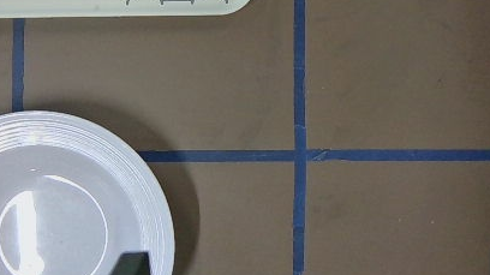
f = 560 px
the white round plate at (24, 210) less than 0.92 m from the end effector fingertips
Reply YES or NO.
YES
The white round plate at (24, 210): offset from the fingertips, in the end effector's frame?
0.229 m to the left, then 0.107 m down, then 0.309 m forward
